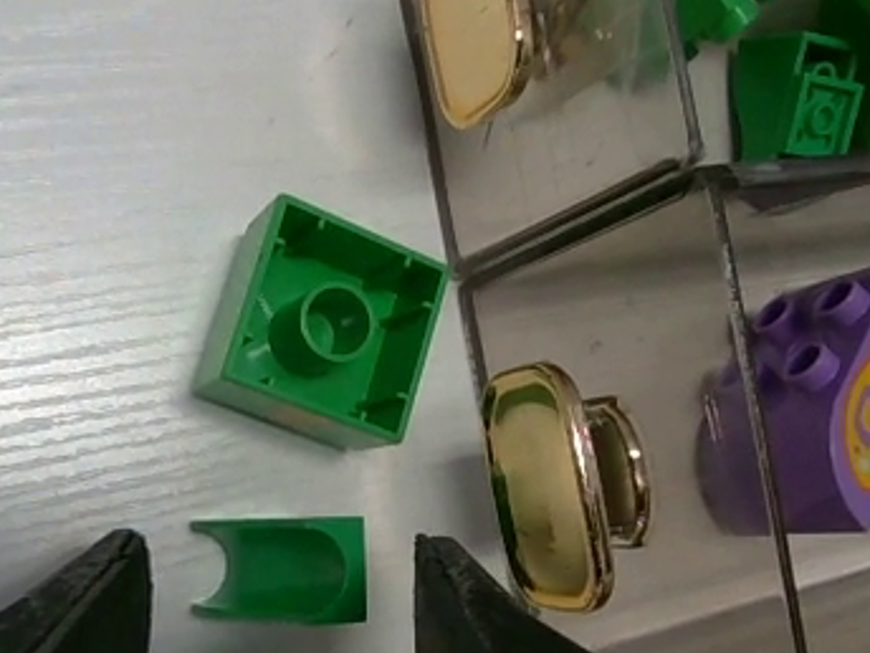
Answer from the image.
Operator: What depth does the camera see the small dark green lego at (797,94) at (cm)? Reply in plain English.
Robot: Estimated at 20.0 cm.
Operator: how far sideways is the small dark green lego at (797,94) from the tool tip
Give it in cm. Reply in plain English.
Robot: 10.3 cm to the right, more or less.
